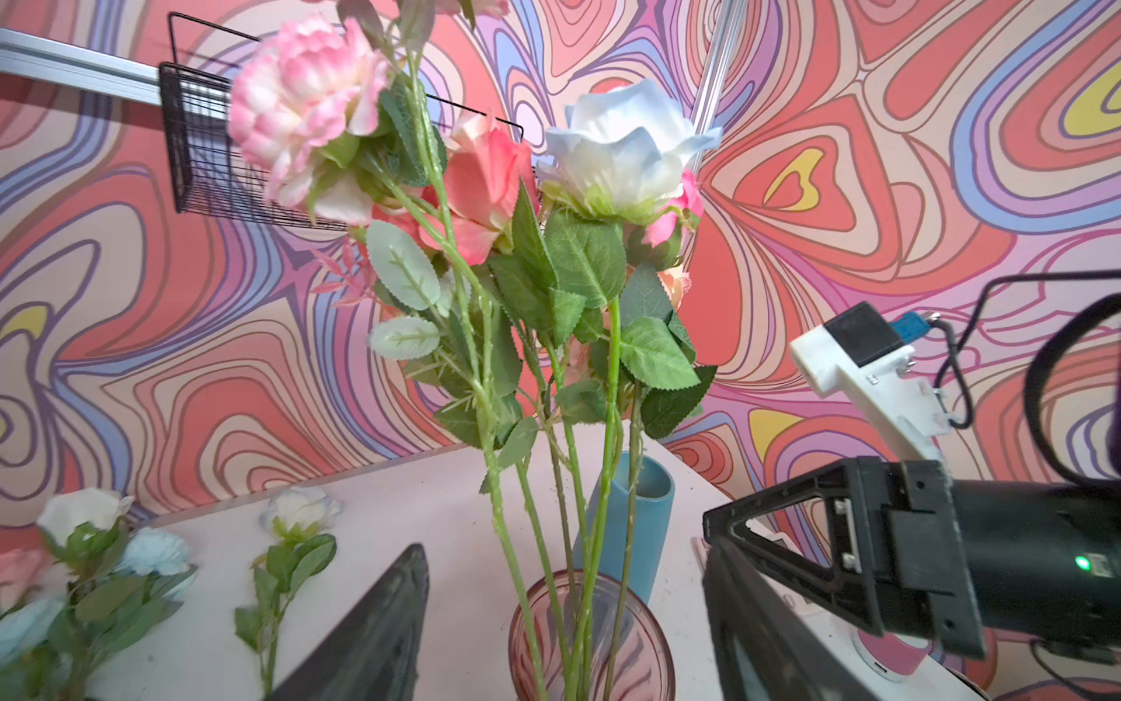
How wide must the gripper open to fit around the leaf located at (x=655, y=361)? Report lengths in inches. 1.1in wide.
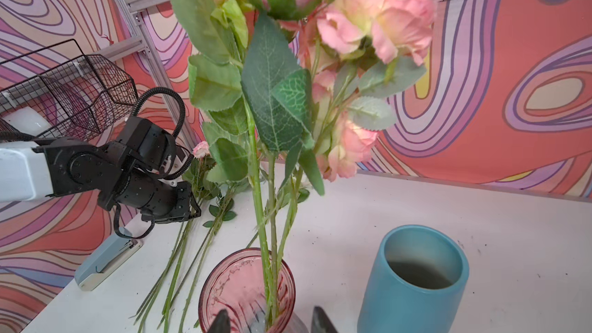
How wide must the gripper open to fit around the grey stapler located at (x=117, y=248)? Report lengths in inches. 2.5in wide.
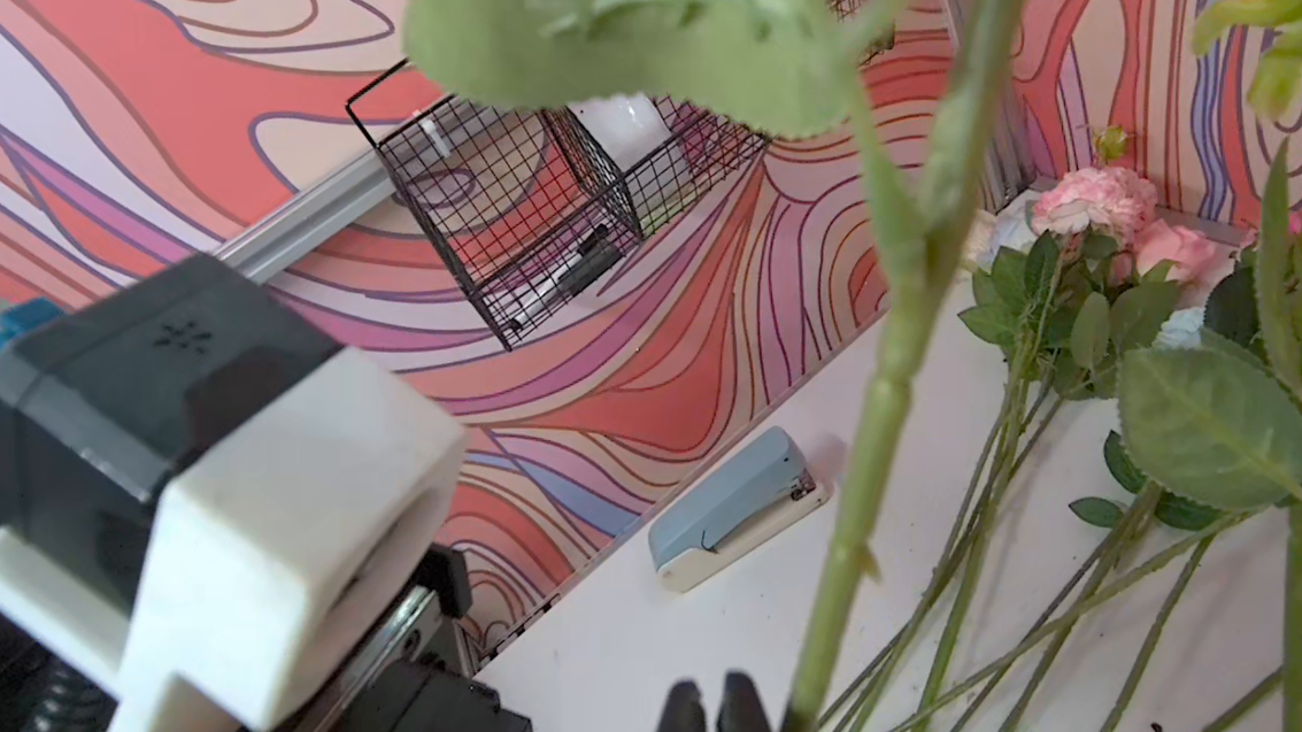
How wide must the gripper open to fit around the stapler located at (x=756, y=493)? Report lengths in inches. 2.6in wide.
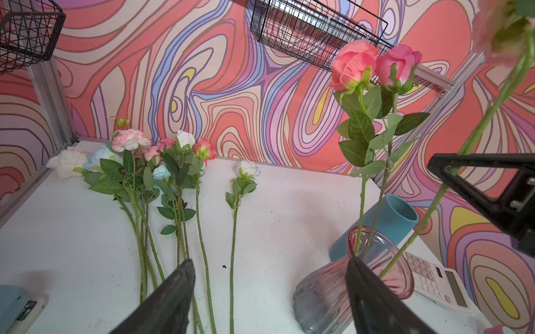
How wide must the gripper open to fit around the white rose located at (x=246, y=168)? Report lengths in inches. 2.6in wide.
